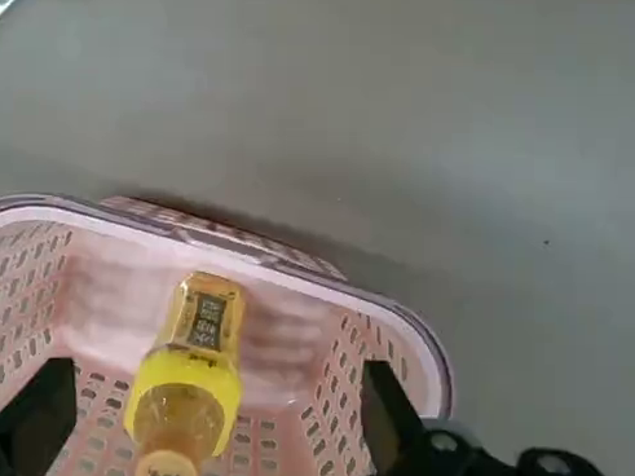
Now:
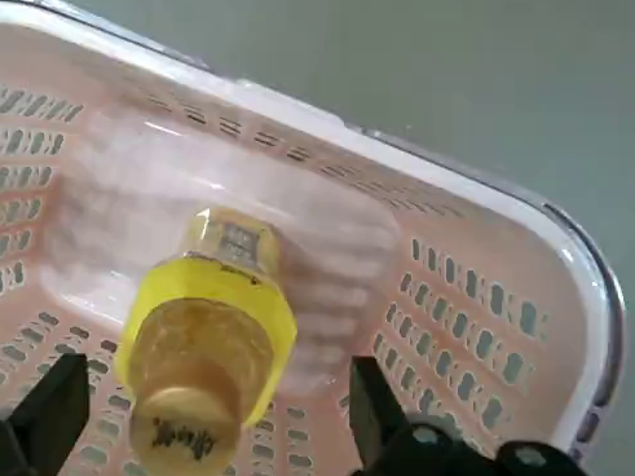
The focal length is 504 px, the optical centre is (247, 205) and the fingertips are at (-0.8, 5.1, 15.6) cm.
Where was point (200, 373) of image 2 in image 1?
[175, 438]
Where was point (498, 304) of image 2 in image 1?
[391, 353]
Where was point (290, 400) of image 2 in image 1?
[263, 414]
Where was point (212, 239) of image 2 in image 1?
[187, 321]
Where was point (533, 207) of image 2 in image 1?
[386, 308]
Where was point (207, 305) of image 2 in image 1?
[181, 387]
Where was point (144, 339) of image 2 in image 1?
[141, 412]
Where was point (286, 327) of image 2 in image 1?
[233, 393]
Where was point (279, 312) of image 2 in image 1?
[228, 383]
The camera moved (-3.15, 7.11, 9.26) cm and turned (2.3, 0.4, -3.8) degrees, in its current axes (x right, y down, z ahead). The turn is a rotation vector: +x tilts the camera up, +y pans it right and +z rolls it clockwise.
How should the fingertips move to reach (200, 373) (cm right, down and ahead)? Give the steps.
Match in image 1: (175, 438)
Lens distortion: small
Without the rotation = (175, 438) rotated by (-2.3, -0.4, 3.8) degrees = (154, 458)
Parallax in y = 458 − 373 = 85 px
Pixels from centre = 458 − 205 = 253 px
Depth = (focal length × move down − pixels from centre × move ahead) ÷ parallax = (504 × 7.11 − 253 × 9.26) ÷ 85 = (3583.44 − 2342.78) ÷ 85 = 1240.66 ÷ 85 = 14.6 cm
Right of the camera = (x − centre x) × depth ÷ focal length = (200 − 247) × 14.6 ÷ 504 = -1.4 cm
Down from the camera = (y − centre y) × depth ÷ focal length = (373 − 205) × 14.6 ÷ 504 = 4.9 cm
From the fingertips = (right, down, depth) − fingertips = (-1.4, 4.9, 14.6) − (-0.8, 5.1, 15.6) = (-0.6, -0.2, -1.0) cm
Between the fingers? yes
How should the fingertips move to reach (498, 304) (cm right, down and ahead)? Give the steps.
Match in image 1: (391, 353)
Lens distortion: small
Without the rotation = (391, 353) rotated by (-2.3, -0.4, 3.8) degrees = (378, 384)
Parallax in x = 378 − 498 = -120 px
Pixels from centre = 378 − 247 = 131 px
Depth = (focal length × move right − pixels from centre × move ahead) ÷ parallax = (504 × (-3.15) − 131 × 9.26) ÷ (-120) = (-1587.6 − 1213.06) ÷ (-120) = -2800.66 ÷ (-120) = 23.3 cm
Right of the camera ≈ 11.7 cm
Down from the camera ≈ 4.7 cm
From the fingertips = (right, down, depth) − fingertips = (11.7, 4.7, 23.3) − (-0.8, 5.1, 15.6) = (12.5, -0.4, 7.7) cm
Between the fingers? no
